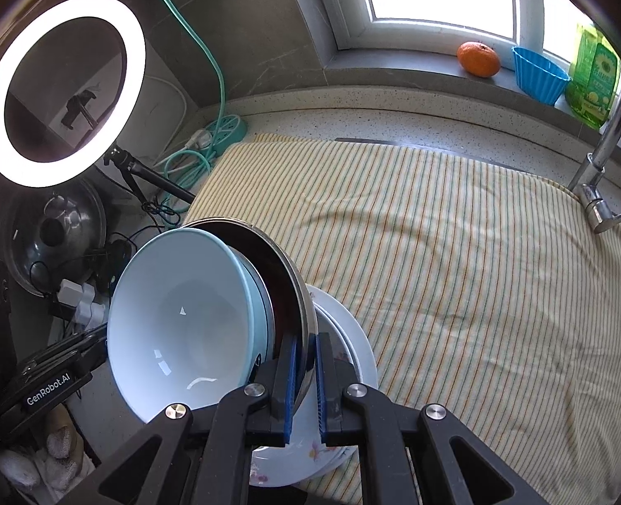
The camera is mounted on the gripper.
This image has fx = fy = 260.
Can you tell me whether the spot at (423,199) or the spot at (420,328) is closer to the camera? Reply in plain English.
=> It's the spot at (420,328).
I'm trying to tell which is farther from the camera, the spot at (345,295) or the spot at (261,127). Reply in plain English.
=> I think the spot at (261,127).
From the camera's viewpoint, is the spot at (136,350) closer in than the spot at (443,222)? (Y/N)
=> Y
